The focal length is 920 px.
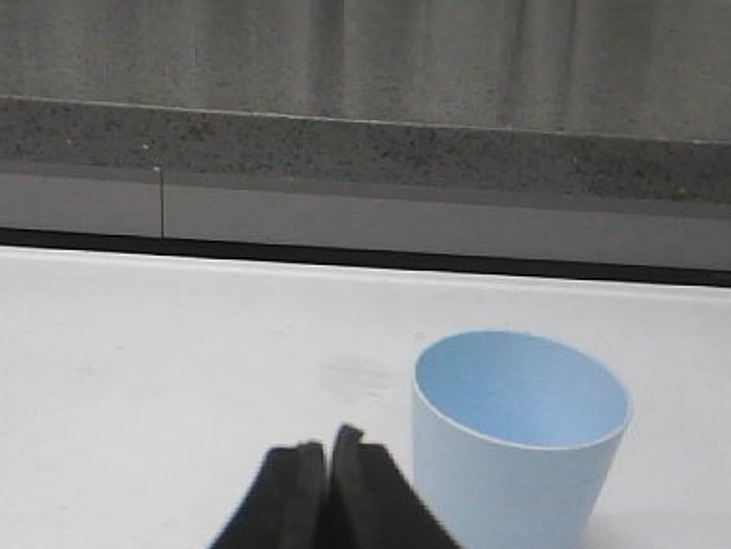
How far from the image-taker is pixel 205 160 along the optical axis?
1.804ft

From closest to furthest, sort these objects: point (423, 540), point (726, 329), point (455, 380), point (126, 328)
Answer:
1. point (423, 540)
2. point (455, 380)
3. point (126, 328)
4. point (726, 329)

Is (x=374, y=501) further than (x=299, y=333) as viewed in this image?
No

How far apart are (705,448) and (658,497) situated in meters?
0.051

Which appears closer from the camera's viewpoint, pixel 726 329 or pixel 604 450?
pixel 604 450

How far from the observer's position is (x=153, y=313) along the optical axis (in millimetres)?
513

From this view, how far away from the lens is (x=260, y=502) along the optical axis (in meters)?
0.101

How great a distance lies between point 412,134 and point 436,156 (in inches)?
0.81

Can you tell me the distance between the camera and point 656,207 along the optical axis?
0.583 m

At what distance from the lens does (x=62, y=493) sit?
37.2 centimetres

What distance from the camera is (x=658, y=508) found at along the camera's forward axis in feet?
1.308

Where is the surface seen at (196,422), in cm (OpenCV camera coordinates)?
(-7.9, 6.9, 42.5)

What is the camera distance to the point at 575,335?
1.746ft

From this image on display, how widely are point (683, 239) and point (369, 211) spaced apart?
20.0cm

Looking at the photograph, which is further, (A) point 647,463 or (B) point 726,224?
(B) point 726,224

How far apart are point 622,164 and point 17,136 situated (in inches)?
14.15

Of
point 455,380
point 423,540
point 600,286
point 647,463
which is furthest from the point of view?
point 600,286

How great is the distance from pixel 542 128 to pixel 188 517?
0.317 m

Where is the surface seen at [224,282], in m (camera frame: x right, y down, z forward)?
(-0.085, 0.005, 0.553)

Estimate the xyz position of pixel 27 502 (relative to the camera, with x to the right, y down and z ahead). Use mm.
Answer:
(-136, 92, 366)

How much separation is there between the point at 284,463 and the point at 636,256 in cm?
52.3

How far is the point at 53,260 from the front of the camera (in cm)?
56.2

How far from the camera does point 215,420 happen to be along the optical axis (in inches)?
16.83
